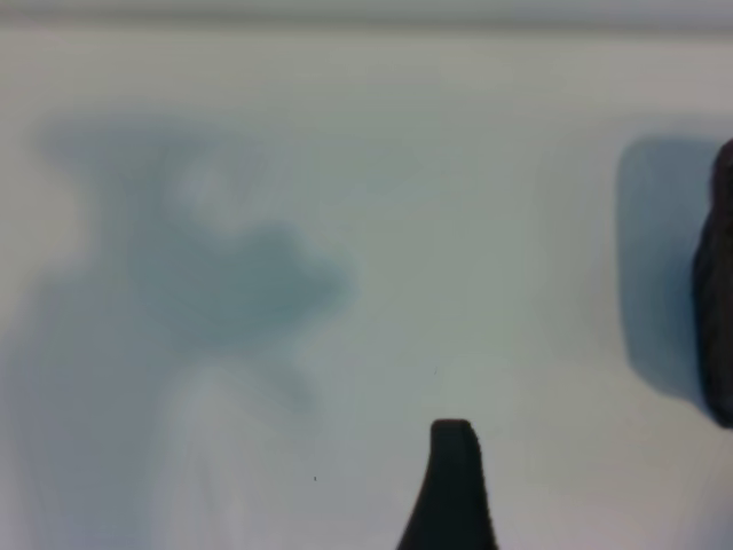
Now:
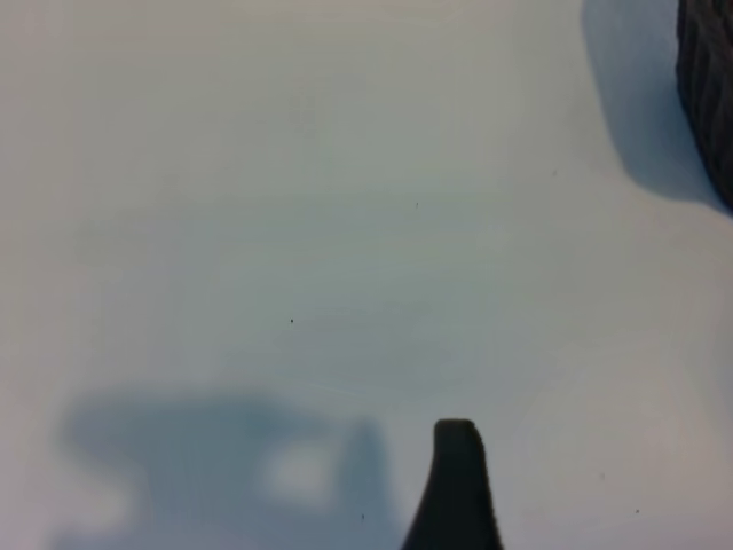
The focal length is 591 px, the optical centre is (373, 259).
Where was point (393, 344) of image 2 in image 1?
[384, 533]
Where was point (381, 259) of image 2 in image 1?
[385, 448]
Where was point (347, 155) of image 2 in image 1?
[368, 332]
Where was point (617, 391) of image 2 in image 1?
out of view
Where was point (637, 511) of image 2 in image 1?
out of view
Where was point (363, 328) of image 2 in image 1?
[362, 514]
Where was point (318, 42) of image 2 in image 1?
[356, 192]
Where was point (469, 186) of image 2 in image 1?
[472, 382]
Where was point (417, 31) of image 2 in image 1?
[452, 193]
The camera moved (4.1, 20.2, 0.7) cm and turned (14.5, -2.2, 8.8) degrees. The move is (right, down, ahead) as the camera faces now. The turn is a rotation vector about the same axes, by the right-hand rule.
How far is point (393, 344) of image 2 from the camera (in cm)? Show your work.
Same point in image 1: (384, 533)
Lens distortion: small
Without the rotation = (384, 533) rotated by (-14.5, 2.2, -8.8) degrees = (473, 737)
Shift in y = 737 - 344 = 393 px
Pixels from centre = 737 - 259 = 478 px
Depth = (focal length × move down - pixels from centre × move ahead) / shift = (591 × 20.2 - 478 × 0.7) / 393 = (11938.2 - 334.6) / 393 = 11603.6 / 393 = 29.5 cm
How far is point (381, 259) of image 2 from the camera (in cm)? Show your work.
Same point in image 1: (385, 448)
Lens distortion: small
Without the rotation = (385, 448) rotated by (-14.5, 2.2, -8.8) degrees = (456, 625)
Shift in y = 625 - 259 = 366 px
Pixels from centre = 625 - 259 = 366 px
Depth = (focal length × move down - pixels from centre × move ahead) / shift = (591 × 20.2 - 366 × 0.7) / 366 = (11938.2 - 256.2) / 366 = 11682 / 366 = 31.9 cm
